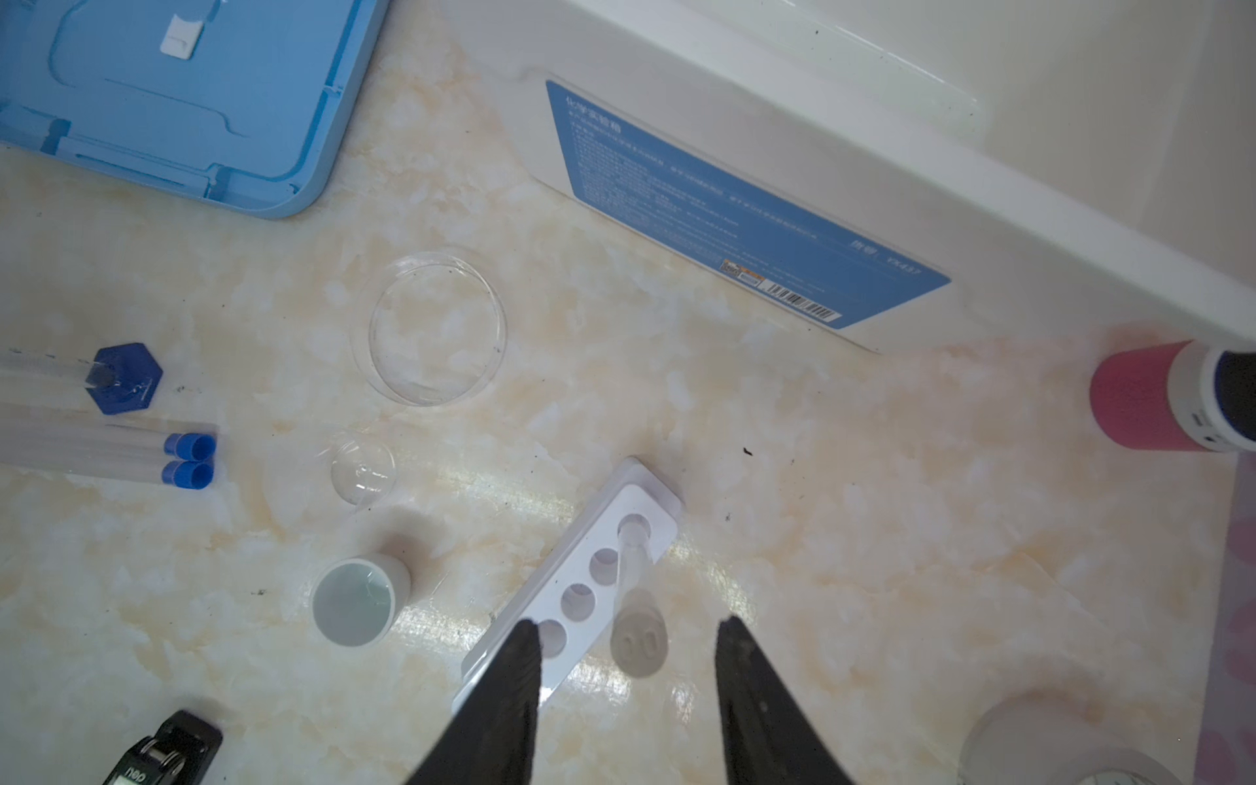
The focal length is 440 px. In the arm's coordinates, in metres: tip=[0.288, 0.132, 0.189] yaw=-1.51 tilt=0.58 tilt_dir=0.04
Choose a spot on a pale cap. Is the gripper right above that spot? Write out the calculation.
Pale cap: at (638, 642)
Going straight down, the gripper lands at: (618, 612)
Error right in the picture ≈ 0.005 m
Error up in the picture ≈ -0.007 m
Picture right, in the arm's axes = (cos(yaw), sin(yaw)) = (cos(-1.51), sin(-1.51)) = (0.061, -0.998)
Picture up, in the arm's axes = (-sin(yaw), cos(yaw)) = (0.998, 0.061)
Move = error right * picture right + error up * picture up = 0.005 * (0.061, -0.998) + (-0.007) * (0.998, 0.061) = (-0.007, -0.005) m
New position = tip + move = (0.288, 0.132) + (-0.007, -0.005) = (0.281, 0.127) m
Distance to move = sqrt((-0.007)^2 + (-0.005)^2) = 0.009 m
Lined up (within 0.02 m)? 0.009 < 0.02, so yes
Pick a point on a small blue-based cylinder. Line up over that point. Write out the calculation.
Small blue-based cylinder: at (123, 377)
Going straight down, the gripper lands at: (618, 612)
Error right in the picture ≈ -0.301 m
Error up in the picture ≈ 0.081 m
Picture right, in the arm's axes = (cos(yaw), sin(yaw)) = (cos(-1.51), sin(-1.51)) = (0.061, -0.998)
Picture up, in the arm's axes = (-sin(yaw), cos(yaw)) = (0.998, 0.061)
Move = error right * picture right + error up * picture up = -0.301 * (0.061, -0.998) + 0.081 * (0.998, 0.061) = (0.062, 0.305) m
New position = tip + move = (0.288, 0.132) + (0.062, 0.305) = (0.350, 0.437) m
Distance to move = sqrt(0.062^2 + 0.305^2) = 0.311 m
Lined up before moving (within 0.02 m)? 0.311 >= 0.02, so no
